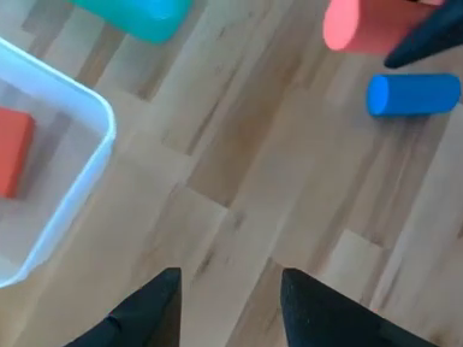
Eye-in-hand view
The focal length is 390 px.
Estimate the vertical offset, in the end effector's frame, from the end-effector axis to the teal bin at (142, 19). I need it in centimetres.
9.4 up

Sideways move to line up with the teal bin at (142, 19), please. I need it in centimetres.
5.3 to the left

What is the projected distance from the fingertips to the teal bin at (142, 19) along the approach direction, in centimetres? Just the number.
20.4

